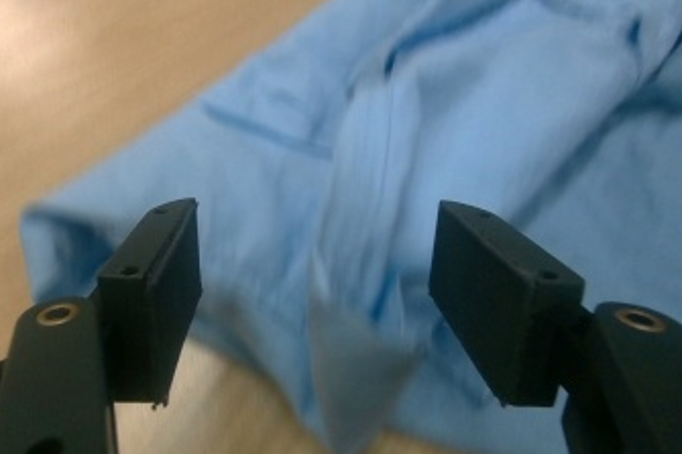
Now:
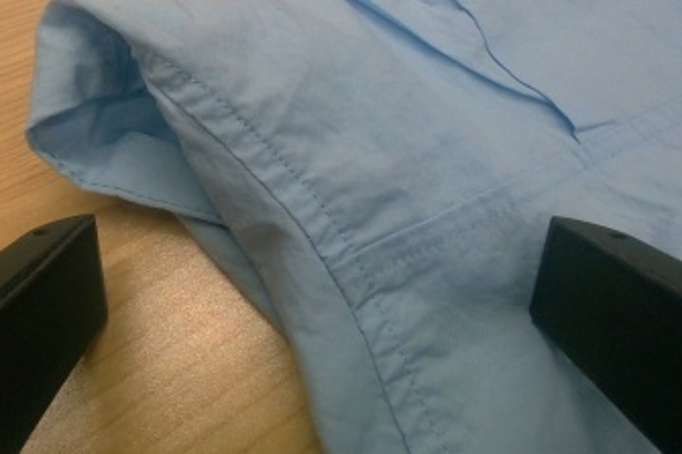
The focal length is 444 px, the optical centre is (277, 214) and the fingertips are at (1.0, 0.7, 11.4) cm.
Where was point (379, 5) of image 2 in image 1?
[238, 113]
